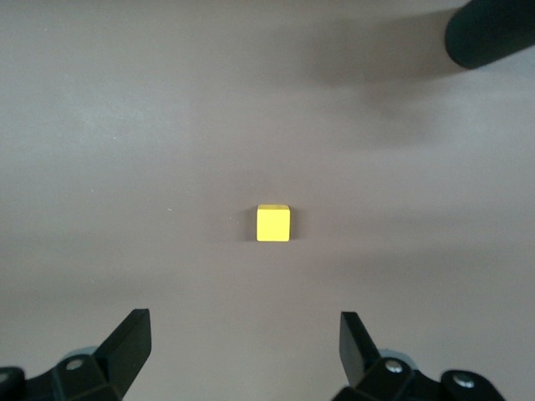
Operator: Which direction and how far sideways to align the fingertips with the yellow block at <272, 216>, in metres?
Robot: 0.018 metres to the right
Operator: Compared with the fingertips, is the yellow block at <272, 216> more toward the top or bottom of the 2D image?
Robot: top
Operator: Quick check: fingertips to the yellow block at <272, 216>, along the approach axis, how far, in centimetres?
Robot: 32.3 centimetres
